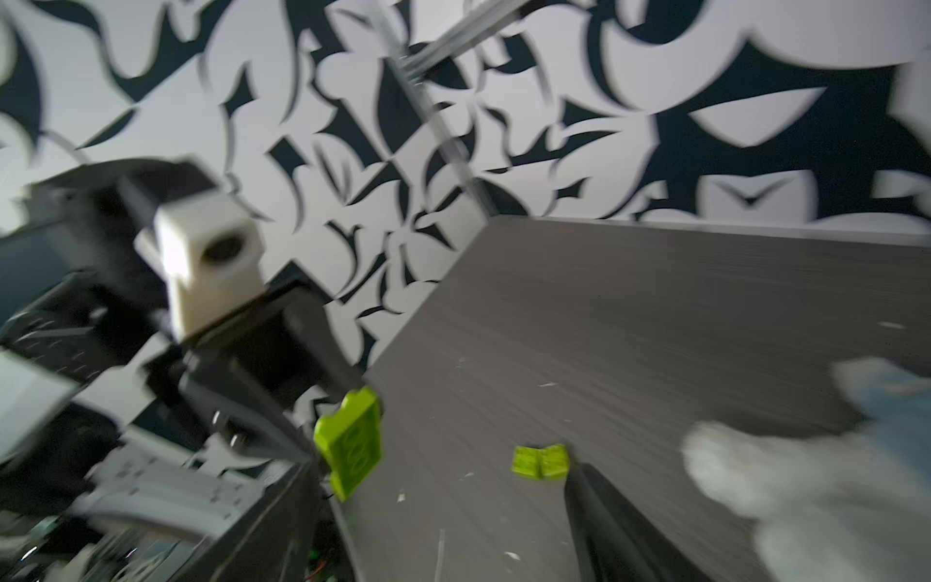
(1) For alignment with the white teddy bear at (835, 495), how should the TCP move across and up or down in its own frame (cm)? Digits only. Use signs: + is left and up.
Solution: -29, -15
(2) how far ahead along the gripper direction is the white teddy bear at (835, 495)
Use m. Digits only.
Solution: 0.10
